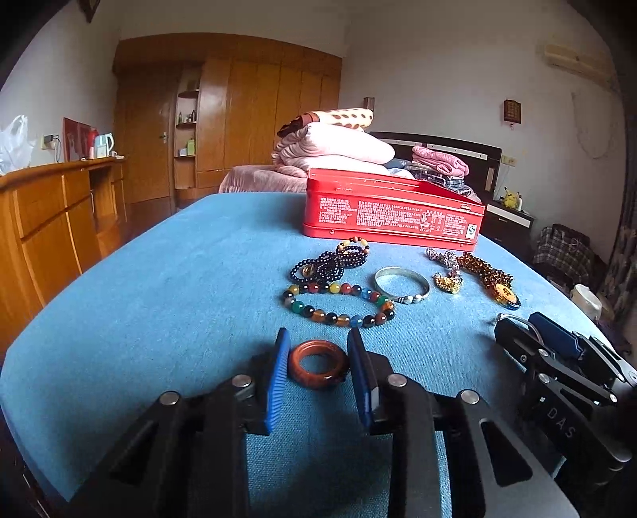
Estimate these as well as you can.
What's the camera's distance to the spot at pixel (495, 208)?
Close to 5.6 ft.
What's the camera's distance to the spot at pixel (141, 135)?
Close to 8.2 ft.
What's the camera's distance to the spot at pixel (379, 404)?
Close to 0.2 ft.
